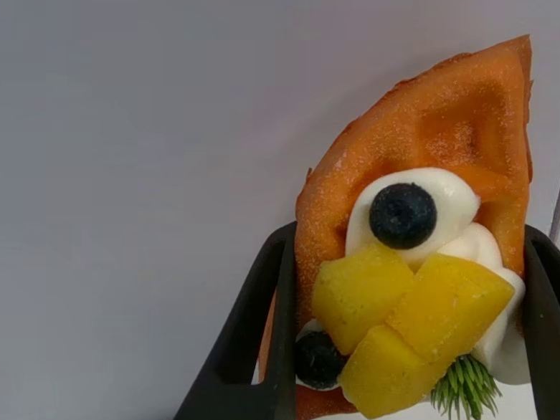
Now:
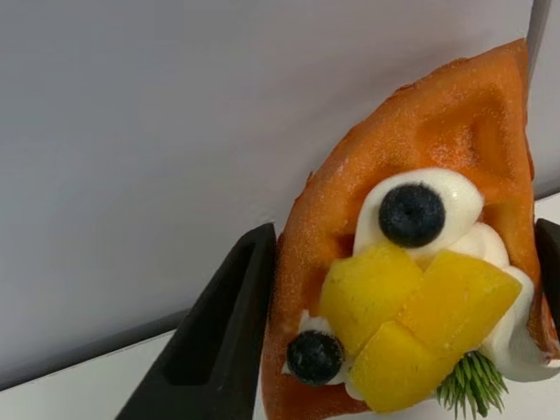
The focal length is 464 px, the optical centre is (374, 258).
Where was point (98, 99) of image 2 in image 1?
hidden
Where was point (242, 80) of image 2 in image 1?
hidden
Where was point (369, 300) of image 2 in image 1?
moved
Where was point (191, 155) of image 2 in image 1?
hidden
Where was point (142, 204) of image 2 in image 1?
hidden
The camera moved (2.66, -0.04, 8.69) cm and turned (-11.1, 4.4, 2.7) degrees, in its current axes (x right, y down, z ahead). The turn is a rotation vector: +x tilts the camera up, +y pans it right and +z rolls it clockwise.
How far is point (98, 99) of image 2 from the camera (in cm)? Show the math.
Match in image 1: hidden, so can't triangulate
Depth: about 11.9 cm
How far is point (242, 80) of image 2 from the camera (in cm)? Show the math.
Match in image 1: hidden, so can't triangulate
Depth: about 12.7 cm
